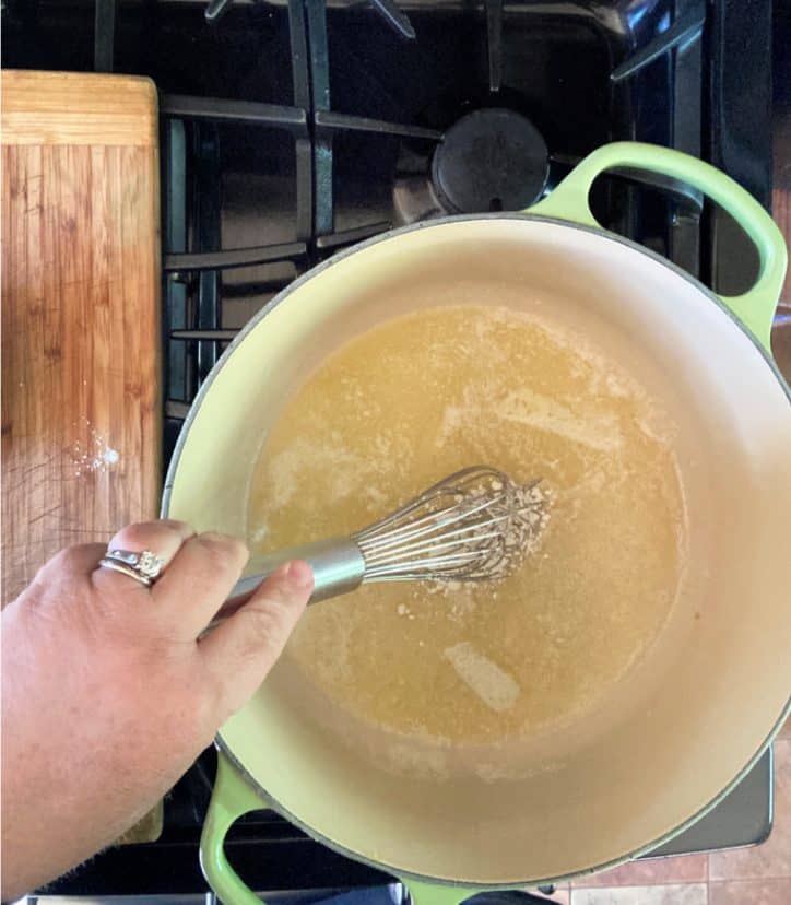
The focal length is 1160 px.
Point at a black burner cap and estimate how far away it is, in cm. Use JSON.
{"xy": [490, 163], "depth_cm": 56.0}
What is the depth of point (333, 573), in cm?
48.1
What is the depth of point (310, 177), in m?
0.549
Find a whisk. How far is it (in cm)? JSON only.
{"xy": [425, 538], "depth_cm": 56.7}
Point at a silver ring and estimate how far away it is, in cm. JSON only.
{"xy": [134, 564], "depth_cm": 42.4}
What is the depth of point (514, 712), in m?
0.598
